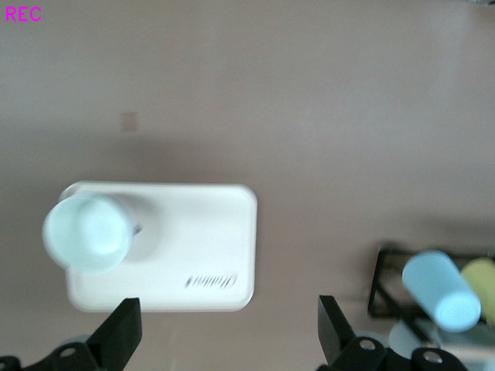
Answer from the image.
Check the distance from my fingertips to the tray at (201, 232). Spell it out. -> Fourteen inches.
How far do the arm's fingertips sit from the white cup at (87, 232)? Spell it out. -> Fifteen inches.
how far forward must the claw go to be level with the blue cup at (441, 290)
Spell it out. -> Nine inches.
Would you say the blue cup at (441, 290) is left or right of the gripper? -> Right.
